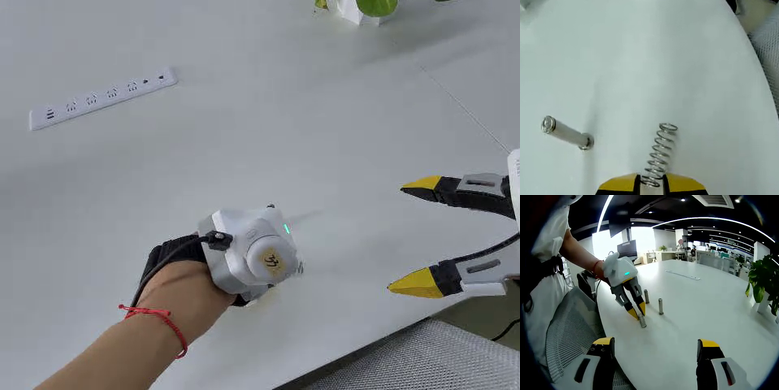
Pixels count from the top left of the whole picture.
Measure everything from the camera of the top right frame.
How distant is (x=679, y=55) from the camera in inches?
6.72

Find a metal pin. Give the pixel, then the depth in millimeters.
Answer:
[566,134], 101 millimeters

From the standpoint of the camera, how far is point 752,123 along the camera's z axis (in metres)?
0.129

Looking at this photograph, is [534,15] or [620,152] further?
[534,15]

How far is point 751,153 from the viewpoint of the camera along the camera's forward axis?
0.385ft

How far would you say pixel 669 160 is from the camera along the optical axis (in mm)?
124

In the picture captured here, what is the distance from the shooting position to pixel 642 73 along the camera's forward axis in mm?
165

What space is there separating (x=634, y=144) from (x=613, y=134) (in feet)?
0.071

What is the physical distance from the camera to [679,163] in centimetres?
12.2

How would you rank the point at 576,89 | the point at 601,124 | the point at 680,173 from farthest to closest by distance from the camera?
the point at 576,89 > the point at 601,124 > the point at 680,173

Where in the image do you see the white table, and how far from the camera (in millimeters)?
(626, 27), 202 millimeters

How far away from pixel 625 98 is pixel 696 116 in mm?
68

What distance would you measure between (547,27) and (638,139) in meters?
0.276

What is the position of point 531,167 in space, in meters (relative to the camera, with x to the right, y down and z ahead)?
(-0.129, 0.074, 0.128)

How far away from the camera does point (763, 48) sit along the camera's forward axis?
0.541ft

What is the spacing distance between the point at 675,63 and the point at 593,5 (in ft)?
0.658

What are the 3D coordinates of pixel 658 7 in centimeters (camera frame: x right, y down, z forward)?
(1.4, -13.8, 21.8)

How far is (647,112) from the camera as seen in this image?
0.144 m

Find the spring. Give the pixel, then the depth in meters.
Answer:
(660, 154), 0.126 meters

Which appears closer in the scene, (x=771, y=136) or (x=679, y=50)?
(x=771, y=136)
